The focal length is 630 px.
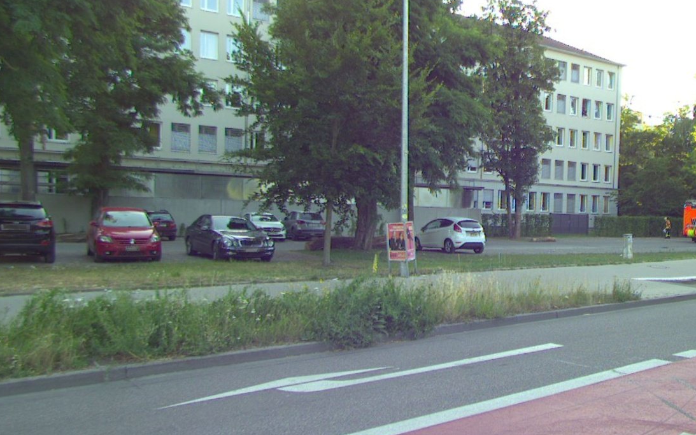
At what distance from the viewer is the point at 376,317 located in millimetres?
8605

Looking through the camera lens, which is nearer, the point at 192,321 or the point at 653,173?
the point at 192,321

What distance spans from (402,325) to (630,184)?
71821 mm

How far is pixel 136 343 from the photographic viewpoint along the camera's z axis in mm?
7084

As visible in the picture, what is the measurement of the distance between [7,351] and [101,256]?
13.2 metres

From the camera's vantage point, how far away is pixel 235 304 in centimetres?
817

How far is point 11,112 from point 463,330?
1281 centimetres

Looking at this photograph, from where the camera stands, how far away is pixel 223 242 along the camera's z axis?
20048 millimetres

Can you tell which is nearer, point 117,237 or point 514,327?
point 514,327

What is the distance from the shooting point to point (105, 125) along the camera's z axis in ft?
99.4

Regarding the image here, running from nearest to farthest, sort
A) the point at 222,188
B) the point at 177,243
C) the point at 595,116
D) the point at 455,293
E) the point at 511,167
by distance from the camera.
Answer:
the point at 455,293 < the point at 177,243 < the point at 222,188 < the point at 511,167 < the point at 595,116

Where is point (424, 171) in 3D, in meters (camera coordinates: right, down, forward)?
(3.46, -1.97, 28.03)

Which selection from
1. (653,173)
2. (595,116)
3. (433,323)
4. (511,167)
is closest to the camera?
(433,323)

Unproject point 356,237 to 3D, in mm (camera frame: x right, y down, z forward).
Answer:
(396, 800, 25960)

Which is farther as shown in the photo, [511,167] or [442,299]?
[511,167]

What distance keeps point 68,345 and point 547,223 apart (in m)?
45.3

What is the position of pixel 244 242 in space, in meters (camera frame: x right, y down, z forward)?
(-3.08, 0.77, 20.09)

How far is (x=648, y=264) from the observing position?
1871cm

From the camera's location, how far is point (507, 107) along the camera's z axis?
140 ft

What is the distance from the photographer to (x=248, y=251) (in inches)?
784

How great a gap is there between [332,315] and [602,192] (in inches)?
2425

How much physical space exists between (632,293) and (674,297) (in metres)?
1.37

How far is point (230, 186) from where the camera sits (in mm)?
38008
